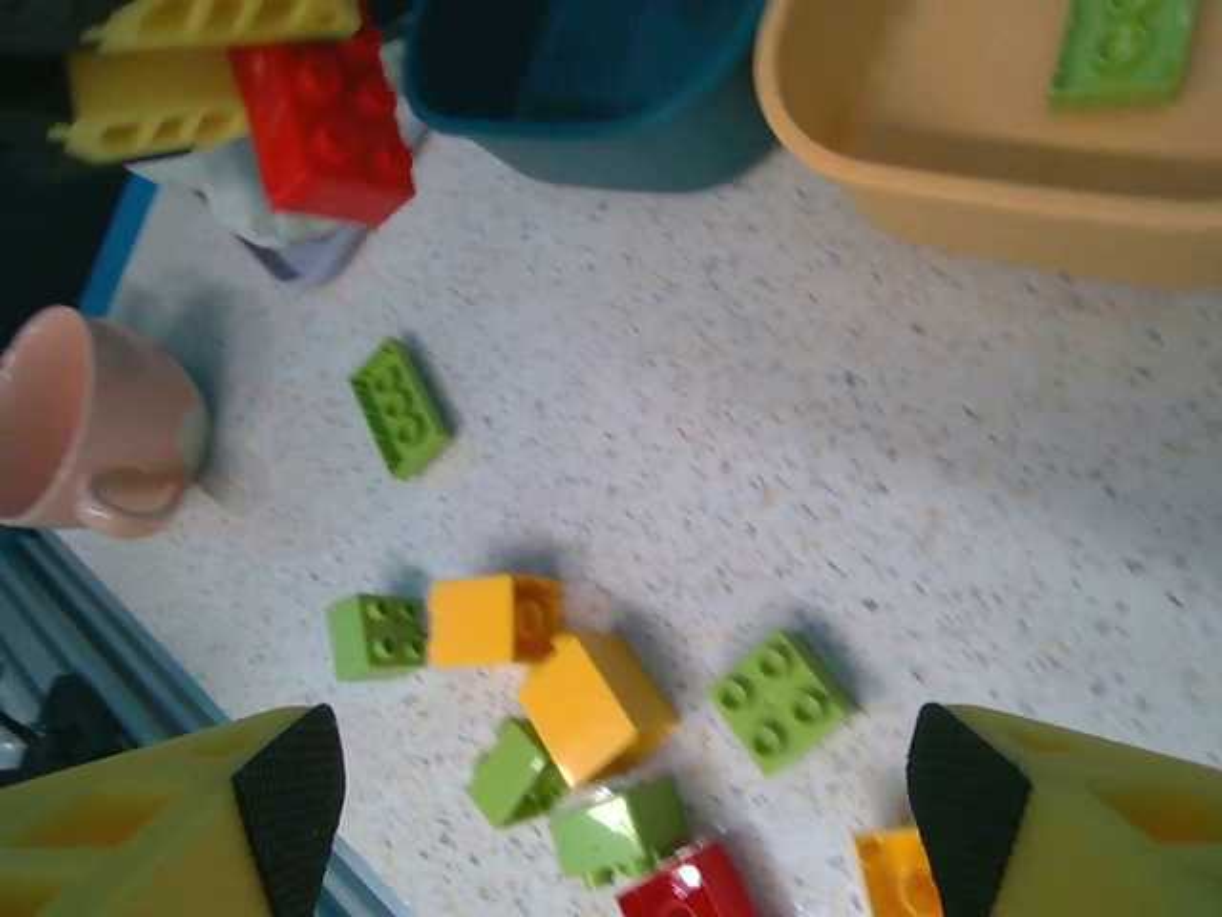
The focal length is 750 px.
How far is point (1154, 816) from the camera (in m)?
0.069
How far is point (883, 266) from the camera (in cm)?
25.2
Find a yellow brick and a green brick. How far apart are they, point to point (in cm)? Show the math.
Yellow brick: at (600, 715), depth ≈ 23.7 cm
Green brick: at (778, 698), depth ≈ 22.3 cm
Offset in the image plane ≈ 5.4 cm
Depth offset = 23.7 − 22.3 = 1.4 cm
Total distance = √(offset in the image plane² + depth offset²) = √(5.4² + 1.4²) = 5.6 cm
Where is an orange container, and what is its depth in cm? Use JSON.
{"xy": [913, 100], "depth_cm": 25.4}
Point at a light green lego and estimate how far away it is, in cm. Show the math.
Position in the image: (375, 629)
Opposite edges: (377, 597), (377, 677)
Apparent span = 677 − 597 = 80 px
Real span ≈ 3.2 cm
Distance = focal length × real span ÷ apparent span = 750 × 3.2 ÷ 80 = 30.0 cm
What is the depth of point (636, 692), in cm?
24.8
